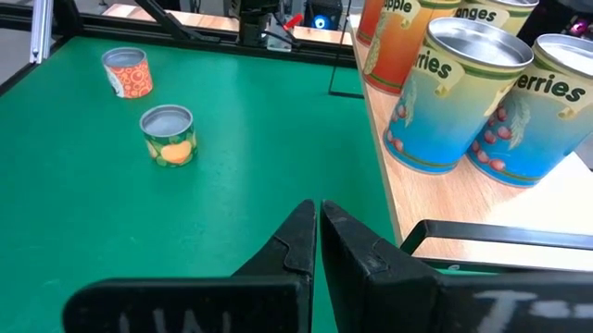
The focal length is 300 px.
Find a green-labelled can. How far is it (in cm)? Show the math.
Pixel: (168, 120)
Opposite edges: (163, 106), (174, 167)
Apparent size = sqrt((174 - 163)^2 + (167 - 106)^2) = 62 px
Physical size ≈ 8.4 cm
Distance = focal length * physical size / apparent size = 300 * 8.4 / 62 = 40.6 cm
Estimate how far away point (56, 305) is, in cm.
27.6
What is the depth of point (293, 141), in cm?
46.7
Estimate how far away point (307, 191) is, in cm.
40.4
